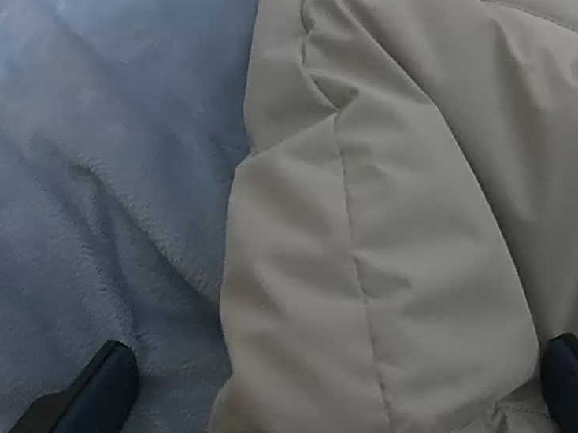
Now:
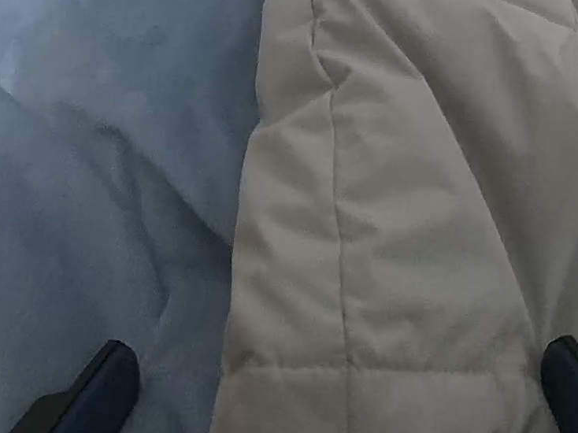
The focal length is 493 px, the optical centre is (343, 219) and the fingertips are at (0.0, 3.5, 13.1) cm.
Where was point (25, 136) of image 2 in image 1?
out of view
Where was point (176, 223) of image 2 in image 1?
[155, 272]
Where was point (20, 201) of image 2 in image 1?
out of view
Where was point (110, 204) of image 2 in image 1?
[84, 249]
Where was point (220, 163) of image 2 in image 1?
[203, 197]
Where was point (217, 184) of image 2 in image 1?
[200, 222]
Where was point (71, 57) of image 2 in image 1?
[57, 82]
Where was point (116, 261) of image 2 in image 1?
[93, 311]
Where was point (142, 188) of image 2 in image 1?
[118, 233]
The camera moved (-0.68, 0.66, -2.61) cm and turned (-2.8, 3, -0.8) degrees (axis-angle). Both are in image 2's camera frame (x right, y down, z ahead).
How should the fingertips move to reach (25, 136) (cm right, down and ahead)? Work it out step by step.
In image 1: out of view, so can't triangulate
Depth ≈ 18.1 cm
Right of the camera ≈ -14.0 cm
Down from the camera ≈ -3.6 cm
Offset = (right, down, depth) - fingertips = (-14.0, -3.6, 18.1) - (0.0, 3.5, 13.1) = (-14.0, -7.1, 5.0) cm
Would the fingertips close on that exact spot? no
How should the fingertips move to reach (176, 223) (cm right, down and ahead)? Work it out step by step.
In image 1: (155, 272)
Lens distortion: small
With the camera's turn undone = (155, 272) rotated by (2.8, -3, 0.8) degrees = (125, 246)
Shift in x = 125 - 176 = -51 px
Pixels from centre = 125 - 343 = -218 px
Depth = (focal length * move right - pixels from centre * move ahead) / shift = (493 * (-0.68) - (-218) * (-2.61)) / (-51) = (-335.24 - 568.98) / (-51) = -904.22 / (-51) = 17.7 cm
Right of the camera ≈ -6.3 cm
Down from the camera ≈ 0.1 cm
Offset = (right, down, depth) - fingertips = (-6.3, 0.1, 17.7) - (0.0, 3.5, 13.1) = (-6.3, -3.4, 4.6) cm
Would the fingertips close on that exact spot? no
